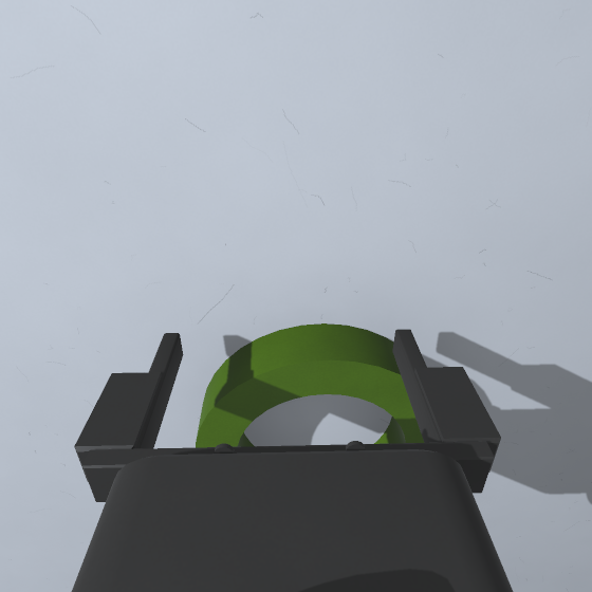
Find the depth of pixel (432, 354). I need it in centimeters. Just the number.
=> 20.1
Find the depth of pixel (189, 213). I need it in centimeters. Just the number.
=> 16.0
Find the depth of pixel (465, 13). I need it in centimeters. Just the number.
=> 13.1
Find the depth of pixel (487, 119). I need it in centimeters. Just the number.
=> 14.7
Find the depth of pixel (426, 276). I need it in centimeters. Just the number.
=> 17.9
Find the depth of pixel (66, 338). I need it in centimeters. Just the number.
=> 18.7
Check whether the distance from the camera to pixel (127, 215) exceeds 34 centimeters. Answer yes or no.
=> No
